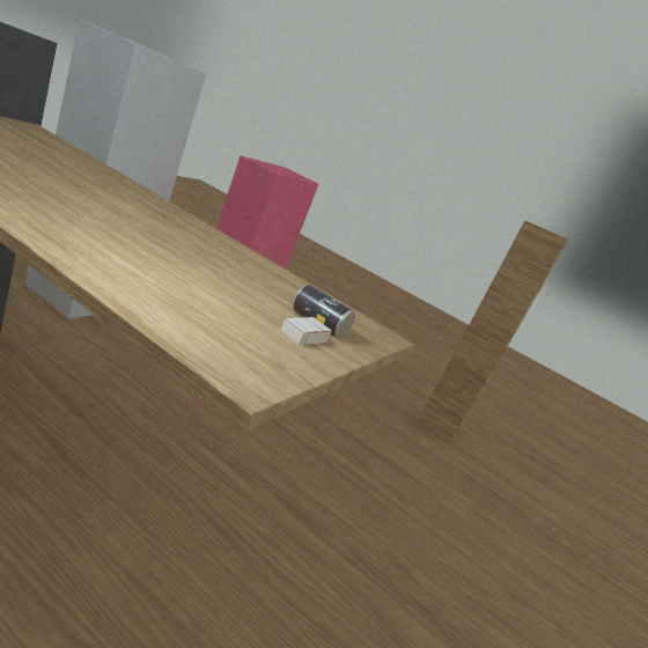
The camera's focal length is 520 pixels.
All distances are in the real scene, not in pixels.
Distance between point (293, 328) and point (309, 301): 11.9 cm
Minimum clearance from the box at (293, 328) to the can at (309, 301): 1.9 cm
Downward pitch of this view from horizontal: 19°
